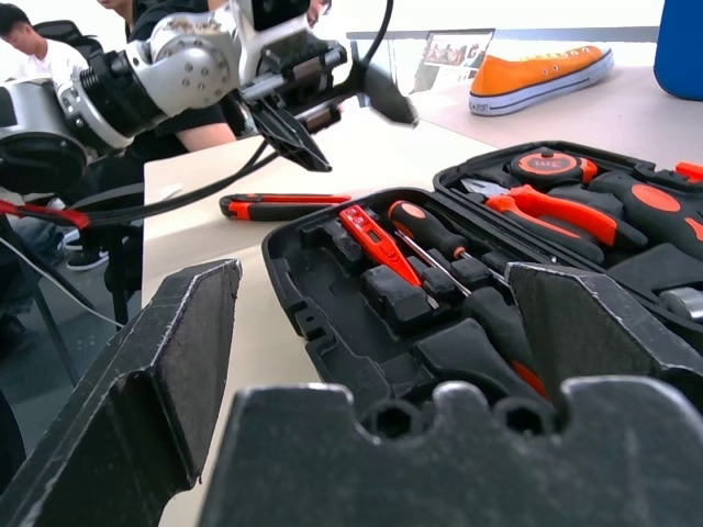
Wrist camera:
**Estimate, in the real 3D scene, the distance from the point at x=661, y=203 to the point at x=583, y=333. (in inches)**
11.0 inches

**Distance of the point at x=566, y=325 from the lens? (in inches)**
3.1 inches

**What depth would a depth sensor at the camera report for the point at x=685, y=372? (in inches)**
2.2 inches

**what depth is the point at x=584, y=64 at
(in inches)**
24.8 inches

**is the point at x=497, y=135 more distant from the lens than the point at x=661, y=203
True or false?**
true

**what is distance of the point at x=583, y=333 to the camera
(in inches)**
2.8 inches

